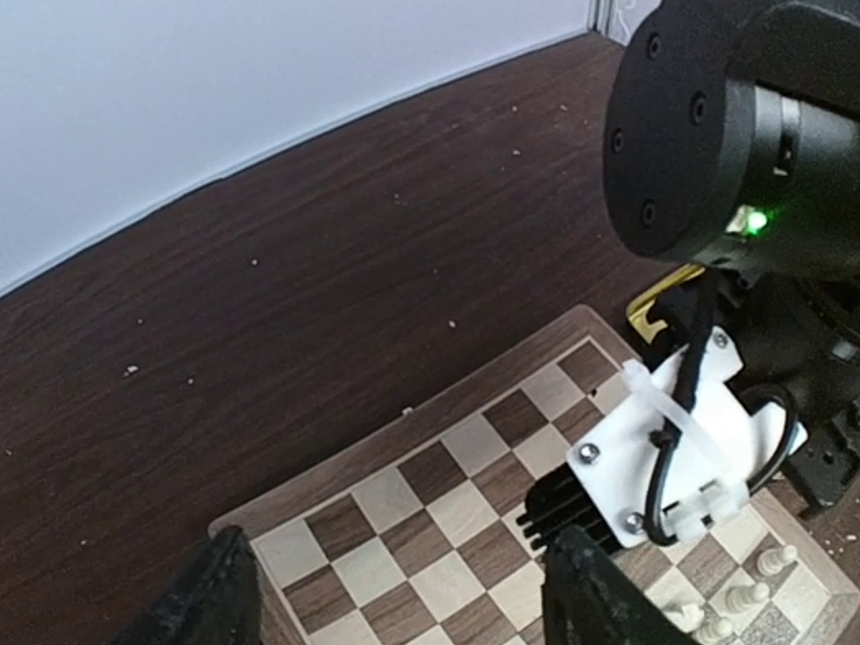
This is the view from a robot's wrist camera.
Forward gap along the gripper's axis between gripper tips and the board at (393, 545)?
Something like 12.6 centimeters.
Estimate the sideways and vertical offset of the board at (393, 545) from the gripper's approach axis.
Shift 0.4 centimeters left and 16.2 centimeters down.
